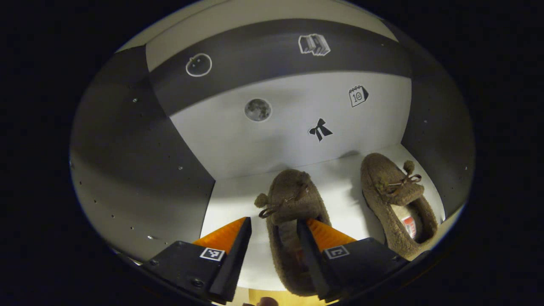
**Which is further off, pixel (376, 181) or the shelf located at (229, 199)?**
the shelf located at (229, 199)

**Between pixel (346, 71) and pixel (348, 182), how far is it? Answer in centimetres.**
22cm

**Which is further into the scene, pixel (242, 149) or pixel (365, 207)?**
pixel (242, 149)

